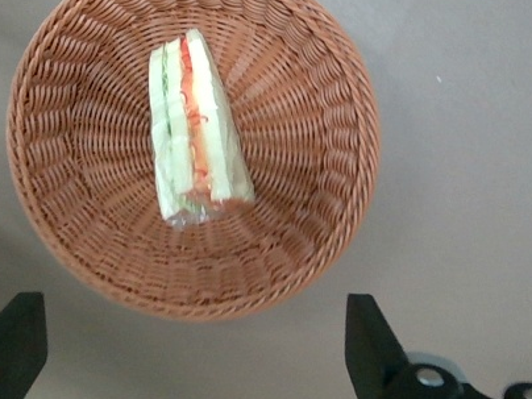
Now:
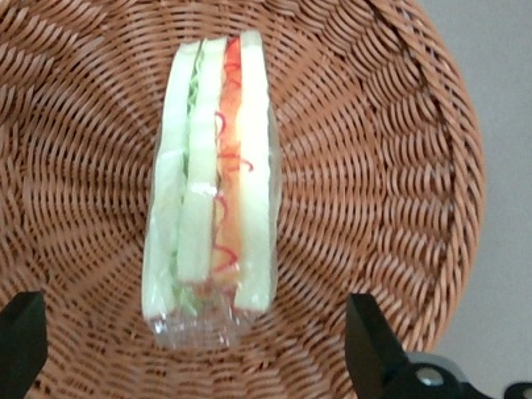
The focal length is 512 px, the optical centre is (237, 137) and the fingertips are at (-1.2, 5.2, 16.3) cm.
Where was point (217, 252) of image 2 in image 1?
[195, 173]
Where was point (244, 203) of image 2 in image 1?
[206, 141]
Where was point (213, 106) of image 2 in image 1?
[178, 87]
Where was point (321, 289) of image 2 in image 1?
[297, 184]
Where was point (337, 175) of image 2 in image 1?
[282, 106]
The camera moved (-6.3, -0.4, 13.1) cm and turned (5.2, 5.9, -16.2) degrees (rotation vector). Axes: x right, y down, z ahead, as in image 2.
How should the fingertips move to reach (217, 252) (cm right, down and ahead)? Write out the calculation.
In image 1: (195, 173)
Lens distortion: small
With the camera's turn undone = (195, 173) rotated by (-5.2, -5.9, 16.2) degrees = (126, 199)
Disparity in x = 126 - 217 = -91 px
Pixels from centre = 126 - 237 = -111 px
Depth = (focal length * move right - pixels from centre * move ahead) / disparity = (512 * (-6.3) - (-111) * 13.1) / (-91) = (-3225.6 - (-1454.1)) / (-91) = -1771.5 / (-91) = 19.5 cm
Right of the camera = (x - centre x) * depth / focal length = (217 - 237) * 19.5 / 512 = -0.8 cm
Down from the camera = (y - centre y) * depth / focal length = (252 - 137) * 19.5 / 512 = 4.4 cm
Offset = (right, down, depth) - fingertips = (-0.8, 4.4, 19.5) - (-1.2, 5.2, 16.3) = (0.4, -0.8, 3.2) cm
Between the fingers? no
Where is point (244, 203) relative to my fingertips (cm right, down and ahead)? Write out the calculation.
In image 1: (206, 141)
Lens distortion: small
With the camera's turn undone = (206, 141) rotated by (-5.2, -5.9, 16.2) degrees = (147, 171)
Disparity in x = 147 - 244 = -97 px
Pixels from centre = 147 - 237 = -90 px
Depth = (focal length * move right - pixels from centre * move ahead) / disparity = (512 * (-6.3) - (-90) * 13.1) / (-97) = (-3225.6 - (-1179)) / (-97) = -2046.6 / (-97) = 21.1 cm
Right of the camera = (x - centre x) * depth / focal length = (244 - 237) * 21.1 / 512 = 0.3 cm
Down from the camera = (y - centre y) * depth / focal length = (203 - 137) * 21.1 / 512 = 2.7 cm
Offset = (right, down, depth) - fingertips = (0.3, 2.7, 21.1) - (-1.2, 5.2, 16.3) = (1.5, -2.5, 4.8) cm
Between the fingers? no
